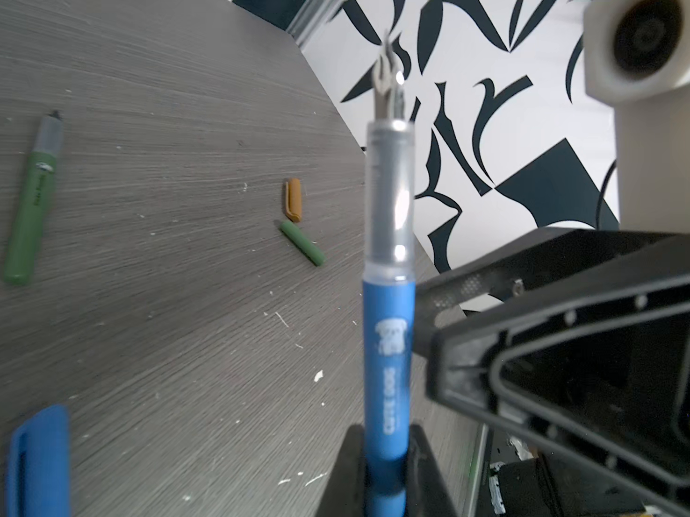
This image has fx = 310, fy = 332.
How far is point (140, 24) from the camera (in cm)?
31.9
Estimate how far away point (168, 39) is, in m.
0.341
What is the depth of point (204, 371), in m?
0.210
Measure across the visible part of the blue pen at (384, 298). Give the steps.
Actual span ≈ 1.1 cm
Edges: (363, 298), (414, 298)
Span in pixels = 414 − 363 = 51 px
